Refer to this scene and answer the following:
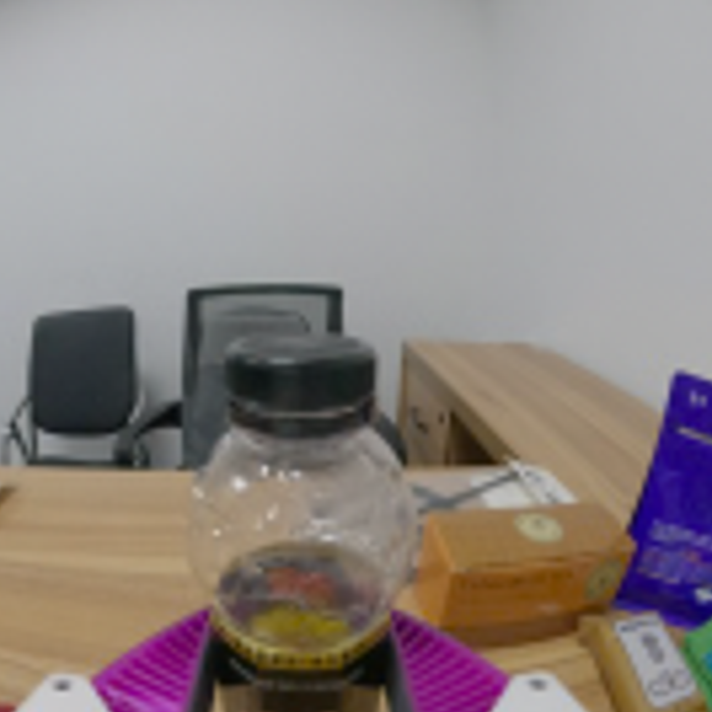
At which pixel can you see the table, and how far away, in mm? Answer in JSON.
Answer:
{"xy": [77, 564], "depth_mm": 320}

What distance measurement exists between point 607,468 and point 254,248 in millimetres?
1269

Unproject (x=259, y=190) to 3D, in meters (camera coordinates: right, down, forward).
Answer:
(-0.302, -0.562, 1.469)

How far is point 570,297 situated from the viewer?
1.242 metres

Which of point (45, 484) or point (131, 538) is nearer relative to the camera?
point (131, 538)

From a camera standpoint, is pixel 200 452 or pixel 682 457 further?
pixel 200 452

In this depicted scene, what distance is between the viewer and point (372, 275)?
158.8 cm

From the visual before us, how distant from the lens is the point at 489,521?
0.983 feet

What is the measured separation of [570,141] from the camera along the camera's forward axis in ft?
3.730

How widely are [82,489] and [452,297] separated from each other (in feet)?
4.630

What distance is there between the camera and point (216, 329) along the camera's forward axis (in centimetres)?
108.5

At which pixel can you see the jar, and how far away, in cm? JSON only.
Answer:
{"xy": [302, 564], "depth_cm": 9.1}

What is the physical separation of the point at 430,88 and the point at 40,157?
1411 millimetres

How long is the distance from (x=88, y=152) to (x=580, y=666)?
1807 mm

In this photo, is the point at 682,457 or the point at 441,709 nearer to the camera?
the point at 441,709

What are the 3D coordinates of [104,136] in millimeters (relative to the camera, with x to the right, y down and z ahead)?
(-833, -816, 1332)

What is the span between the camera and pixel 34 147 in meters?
1.283

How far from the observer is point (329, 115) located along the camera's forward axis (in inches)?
56.77

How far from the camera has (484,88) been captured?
1485 millimetres
